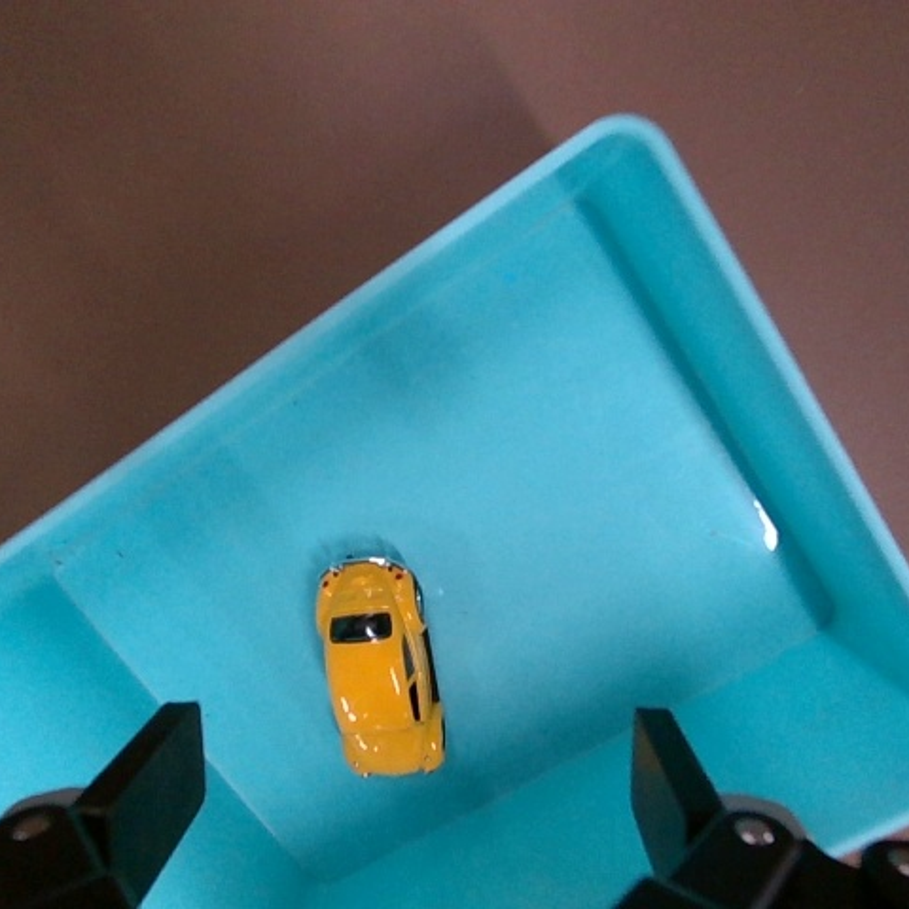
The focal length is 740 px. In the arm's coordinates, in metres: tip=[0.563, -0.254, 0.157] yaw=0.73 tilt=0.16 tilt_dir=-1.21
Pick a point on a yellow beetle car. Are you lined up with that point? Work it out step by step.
Yellow beetle car: at (368, 597)
Where the gripper would land: (465, 495)
Offset right in the image ≈ -0.040 m
Offset up in the image ≈ -0.038 m
Image right, in the arm's axes = (cos(yaw), sin(yaw)) = (cos(0.73), sin(0.73)) = (0.745, 0.667)
Image up, in the arm's axes = (-sin(yaw), cos(yaw)) = (-0.667, 0.745)
Move = offset right × image right + offset up × image up = -0.040 × (0.745, 0.667) + (-0.038) × (-0.667, 0.745) = (-0.004, -0.055) m
New position = tip + move = (0.563, -0.254) + (-0.004, -0.055) = (0.559, -0.309) m
Distance to move = √((-0.004)² + (-0.055)²) = 0.055 m
Lined up (within 0.02 m)? 0.055 ≥ 0.02, so no
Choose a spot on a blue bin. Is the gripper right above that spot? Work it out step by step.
Blue bin: at (557, 411)
Where the gripper would land: (465, 495)
Offset right in the image ≈ 0.040 m
Offset up in the image ≈ 0.038 m
Image right, in the arm's axes = (cos(yaw), sin(yaw)) = (cos(0.73), sin(0.73)) = (0.745, 0.667)
Image up, in the arm's axes = (-sin(yaw), cos(yaw)) = (-0.667, 0.745)
Move = offset right × image right + offset up × image up = 0.040 × (0.745, 0.667) + 0.038 × (-0.667, 0.745) = (0.004, 0.055) m
New position = tip + move = (0.563, -0.254) + (0.004, 0.055) = (0.567, -0.199) m
Distance to move = √(0.004² + 0.055²) = 0.055 m
Lined up (within 0.02 m)? 0.055 ≥ 0.02, so no
